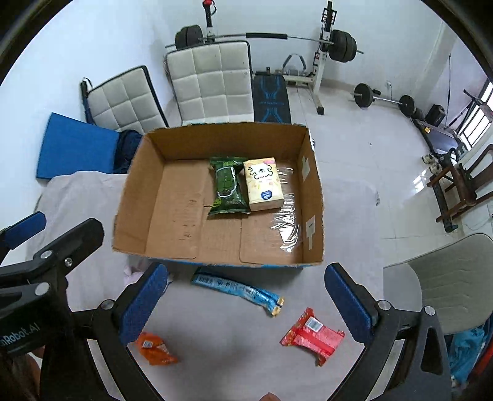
Would the pale tissue pack at column 263, row 185 go between two walls 15 centimeters apart? (yes/no)
yes
Depth reading at the long blue packet at column 237, row 290, in centimetres? Just the number.
30.7
In three-dimensional space, how far apart are the red packet at column 313, row 336 and the orange packet at column 156, row 349, in centimetres? Just the number.
28.2
Distance from the green wipes pack at column 228, row 190 to the long blue packet at column 237, row 290, in centimetres? Just the number.
18.0
